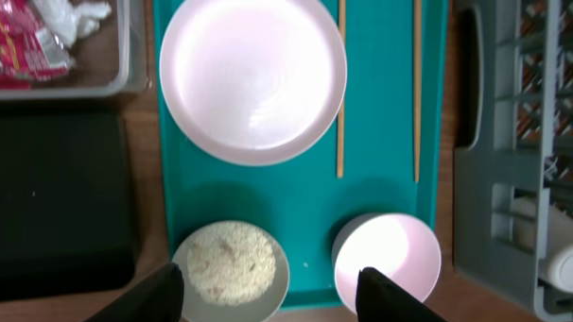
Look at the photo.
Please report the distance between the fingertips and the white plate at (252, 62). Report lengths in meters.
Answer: 0.268 m.
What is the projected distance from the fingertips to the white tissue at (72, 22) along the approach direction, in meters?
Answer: 0.228 m.
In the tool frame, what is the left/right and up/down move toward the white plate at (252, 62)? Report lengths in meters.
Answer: Left: 0.019 m, up: 0.033 m.
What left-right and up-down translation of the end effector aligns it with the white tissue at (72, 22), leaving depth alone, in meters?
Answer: Left: 0.176 m, up: 0.072 m.
